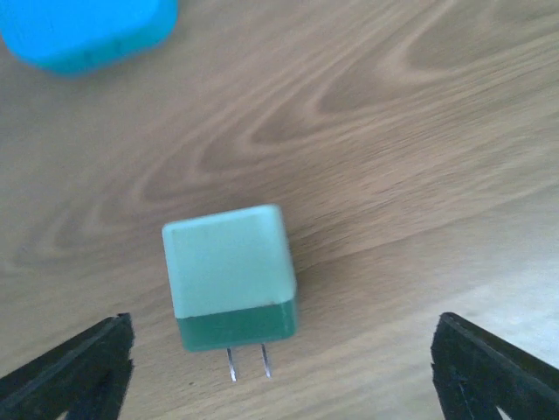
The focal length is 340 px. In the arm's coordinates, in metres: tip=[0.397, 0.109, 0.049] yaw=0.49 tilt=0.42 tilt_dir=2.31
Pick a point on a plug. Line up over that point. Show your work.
Plug: at (230, 266)
Going straight down, the gripper lands at: (286, 318)
Offset right in the picture ~ -0.017 m
Offset up in the picture ~ 0.016 m
Picture right, in the arm's axes = (cos(yaw), sin(yaw)) = (cos(0.49), sin(0.49)) = (0.882, 0.471)
Picture up, in the arm's axes = (-sin(yaw), cos(yaw)) = (-0.471, 0.882)
Move = offset right * picture right + offset up * picture up = -0.017 * (0.882, 0.471) + 0.016 * (-0.471, 0.882) = (-0.023, 0.006) m
Target = tip + move = (0.397, 0.109) + (-0.023, 0.006) = (0.374, 0.115) m
Distance to move = sqrt((-0.023)**2 + 0.006**2) = 0.024 m
Lined up already (within 0.02 m)? 0.024 >= 0.02, so no
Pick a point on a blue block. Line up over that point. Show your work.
Blue block: at (63, 37)
Going straight down, the gripper lands at: (286, 318)
Offset right in the picture ~ -0.081 m
Offset up in the picture ~ 0.097 m
Picture right, in the arm's axes = (cos(yaw), sin(yaw)) = (cos(0.49), sin(0.49)) = (0.882, 0.471)
Picture up, in the arm's axes = (-sin(yaw), cos(yaw)) = (-0.471, 0.882)
Move = offset right * picture right + offset up * picture up = -0.081 * (0.882, 0.471) + 0.097 * (-0.471, 0.882) = (-0.117, 0.047) m
Target = tip + move = (0.397, 0.109) + (-0.117, 0.047) = (0.280, 0.156) m
Distance to move = sqrt((-0.117)**2 + 0.047**2) = 0.126 m
Lined up already (within 0.02 m)? 0.126 >= 0.02, so no
